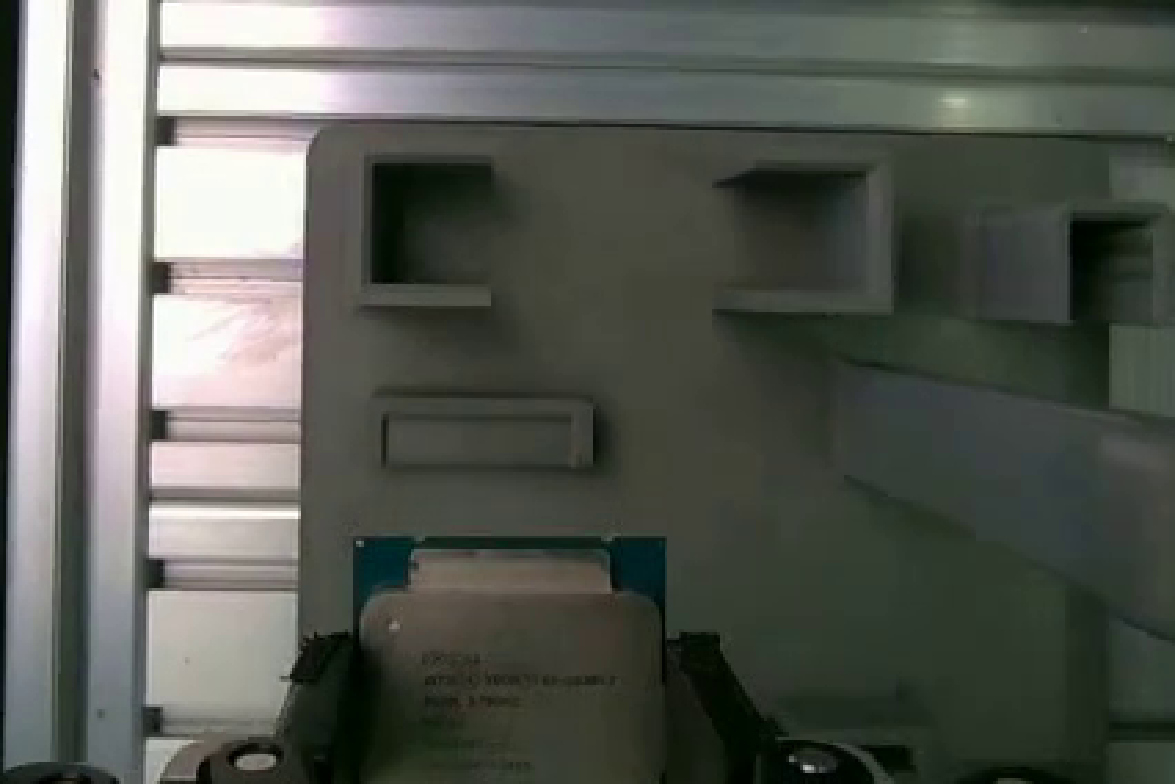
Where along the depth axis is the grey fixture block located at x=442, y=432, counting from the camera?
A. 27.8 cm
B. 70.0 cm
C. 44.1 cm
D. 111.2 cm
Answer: A. 27.8 cm
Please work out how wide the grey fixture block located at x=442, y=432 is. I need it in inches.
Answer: 0.7 in
